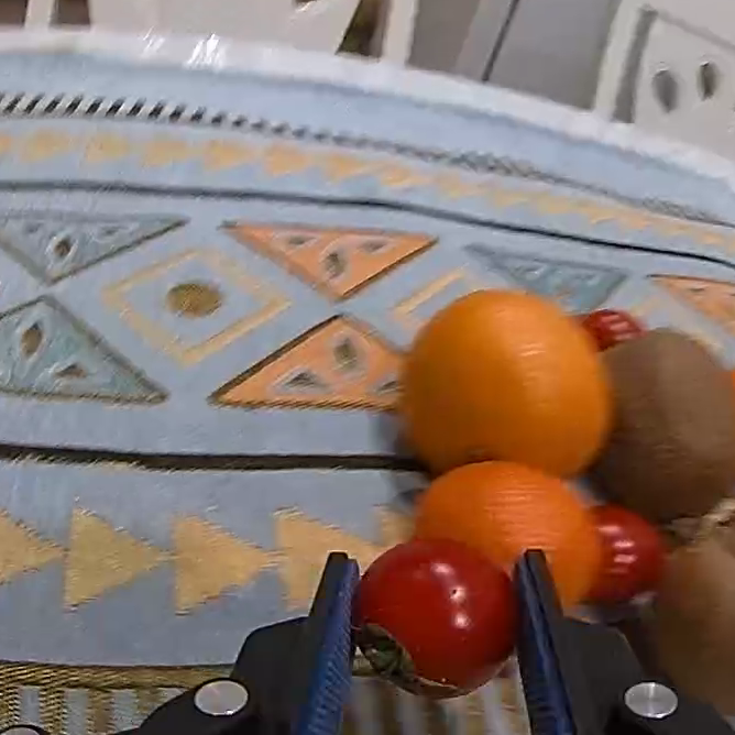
<question>If detections are sorted by top-left-origin y in descending order, which comes first, the brown kiwi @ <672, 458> or the small red tomato @ <434, 612>?</question>
<answer>the small red tomato</answer>
<question>With the camera held level facing north, which way from centre lies the brown kiwi, east or west?</question>
<answer>east</answer>
<question>Counting pixel columns from the left edge, does the small orange @ <501, 507> come after the middle column?</question>
<answer>yes</answer>
<question>Would a hand coming straight in from the right edge of the frame pass the larger orange @ <501, 379>'s horizontal position before reaching the brown kiwi's?</question>
<answer>no</answer>
<question>Pulled directly away from the camera, would the brown kiwi lead the way ahead of the small red tomato @ <434, 612>?</question>
<answer>yes</answer>
